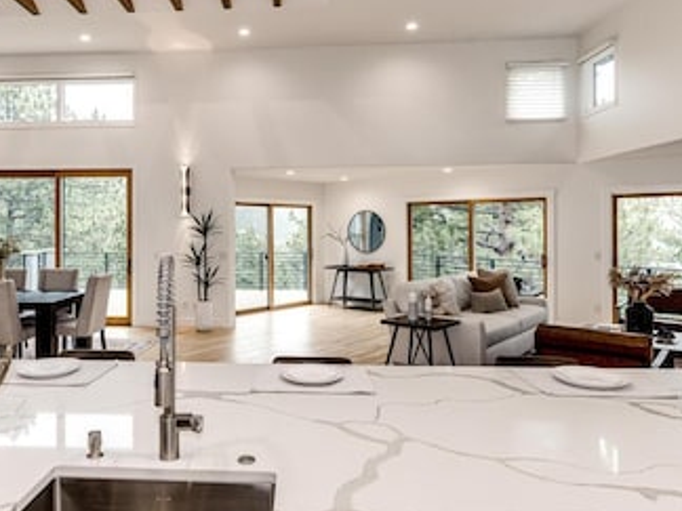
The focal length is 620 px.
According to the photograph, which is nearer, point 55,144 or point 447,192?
point 55,144

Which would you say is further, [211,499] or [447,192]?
[447,192]

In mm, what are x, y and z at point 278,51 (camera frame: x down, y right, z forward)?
(-2592, -809, 7683)

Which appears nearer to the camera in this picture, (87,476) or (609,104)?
(87,476)

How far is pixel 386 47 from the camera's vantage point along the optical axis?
25.7ft

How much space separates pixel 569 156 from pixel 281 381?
703 cm

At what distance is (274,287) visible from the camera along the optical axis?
34.0ft

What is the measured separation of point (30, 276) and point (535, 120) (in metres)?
6.18

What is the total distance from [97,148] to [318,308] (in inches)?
186

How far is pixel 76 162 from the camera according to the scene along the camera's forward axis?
745 cm

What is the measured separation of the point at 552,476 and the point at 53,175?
7.58 meters

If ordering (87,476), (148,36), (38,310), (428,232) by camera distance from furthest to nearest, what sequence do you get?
(428,232)
(148,36)
(38,310)
(87,476)

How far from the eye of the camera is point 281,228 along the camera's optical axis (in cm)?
1043

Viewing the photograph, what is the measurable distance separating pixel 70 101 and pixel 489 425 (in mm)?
7389

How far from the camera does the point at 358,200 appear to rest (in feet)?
35.2

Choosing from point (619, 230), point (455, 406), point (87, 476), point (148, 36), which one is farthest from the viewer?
point (619, 230)

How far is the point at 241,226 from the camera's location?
9819 millimetres

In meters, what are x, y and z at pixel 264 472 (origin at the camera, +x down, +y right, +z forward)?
(0.43, -0.16, 1.24)

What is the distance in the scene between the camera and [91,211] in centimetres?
765

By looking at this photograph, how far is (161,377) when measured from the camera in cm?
127

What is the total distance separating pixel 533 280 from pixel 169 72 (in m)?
5.77

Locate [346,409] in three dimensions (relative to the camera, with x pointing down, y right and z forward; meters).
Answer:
(0.40, 0.00, 1.68)

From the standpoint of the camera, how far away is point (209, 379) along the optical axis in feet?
6.34
